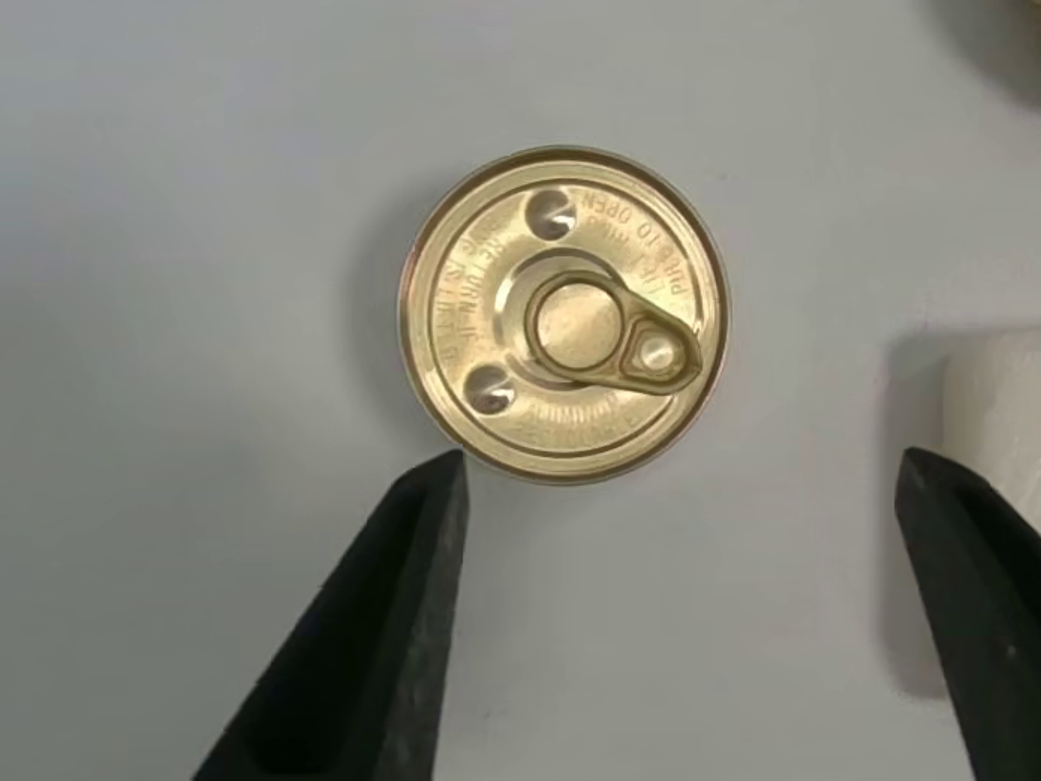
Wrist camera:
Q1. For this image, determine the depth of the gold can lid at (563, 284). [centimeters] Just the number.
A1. 19.3

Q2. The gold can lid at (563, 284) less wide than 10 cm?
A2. Yep.

